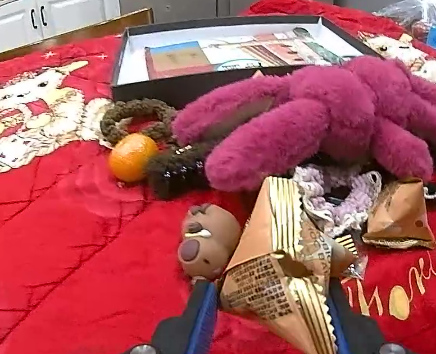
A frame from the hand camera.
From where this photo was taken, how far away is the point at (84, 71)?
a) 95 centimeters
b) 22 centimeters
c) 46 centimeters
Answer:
c
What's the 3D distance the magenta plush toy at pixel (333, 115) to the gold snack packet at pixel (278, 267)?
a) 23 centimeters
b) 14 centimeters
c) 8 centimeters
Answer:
b
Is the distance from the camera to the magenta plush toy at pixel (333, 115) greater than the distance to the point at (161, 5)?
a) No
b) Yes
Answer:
a
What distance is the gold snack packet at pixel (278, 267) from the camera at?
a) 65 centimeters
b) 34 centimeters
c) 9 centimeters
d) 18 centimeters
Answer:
c
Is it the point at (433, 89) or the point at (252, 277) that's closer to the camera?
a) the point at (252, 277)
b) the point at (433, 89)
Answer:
a
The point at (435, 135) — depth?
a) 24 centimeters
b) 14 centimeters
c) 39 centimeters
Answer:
a
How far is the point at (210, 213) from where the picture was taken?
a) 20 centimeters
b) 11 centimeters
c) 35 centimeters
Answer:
a
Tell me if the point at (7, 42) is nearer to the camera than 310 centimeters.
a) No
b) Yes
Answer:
b
